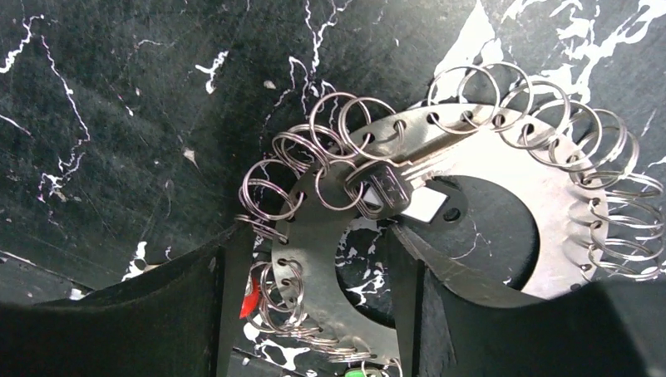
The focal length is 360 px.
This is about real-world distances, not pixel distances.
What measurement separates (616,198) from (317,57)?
12.7cm

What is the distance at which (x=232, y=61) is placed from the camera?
0.120 meters

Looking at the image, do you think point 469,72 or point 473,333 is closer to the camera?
point 473,333

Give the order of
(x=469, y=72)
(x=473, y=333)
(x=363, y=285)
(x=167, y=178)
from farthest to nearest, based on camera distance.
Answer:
(x=363, y=285) → (x=167, y=178) → (x=469, y=72) → (x=473, y=333)

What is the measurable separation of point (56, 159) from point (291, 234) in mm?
98

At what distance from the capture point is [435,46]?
115mm

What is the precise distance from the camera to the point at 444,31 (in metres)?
0.112

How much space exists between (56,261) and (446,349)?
184 millimetres

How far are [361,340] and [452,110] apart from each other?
0.400 ft

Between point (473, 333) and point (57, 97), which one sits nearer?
point (473, 333)

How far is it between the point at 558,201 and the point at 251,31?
0.426 feet

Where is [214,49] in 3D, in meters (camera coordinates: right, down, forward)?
(-0.039, -0.046, 0.119)

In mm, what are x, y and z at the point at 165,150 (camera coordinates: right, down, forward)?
(-64, -14, 138)

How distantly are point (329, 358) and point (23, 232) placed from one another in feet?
0.524

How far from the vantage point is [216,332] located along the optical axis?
10.0 centimetres

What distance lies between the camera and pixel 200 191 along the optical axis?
0.147 meters

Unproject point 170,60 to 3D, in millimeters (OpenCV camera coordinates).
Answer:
(-55, -43, 121)

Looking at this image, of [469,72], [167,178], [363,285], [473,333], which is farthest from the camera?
[363,285]

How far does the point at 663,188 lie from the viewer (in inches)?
5.35

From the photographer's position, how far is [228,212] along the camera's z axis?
0.151m

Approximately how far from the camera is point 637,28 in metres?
0.109

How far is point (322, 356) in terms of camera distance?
19.7cm
